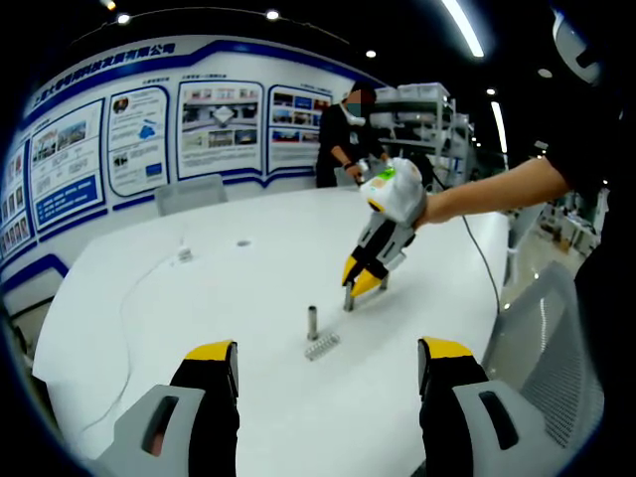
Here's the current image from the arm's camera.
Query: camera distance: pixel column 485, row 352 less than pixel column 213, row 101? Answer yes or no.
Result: Yes
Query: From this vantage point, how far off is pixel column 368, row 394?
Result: It's roughly 197 mm from the lens.
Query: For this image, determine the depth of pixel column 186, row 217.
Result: Estimated at 790 mm.
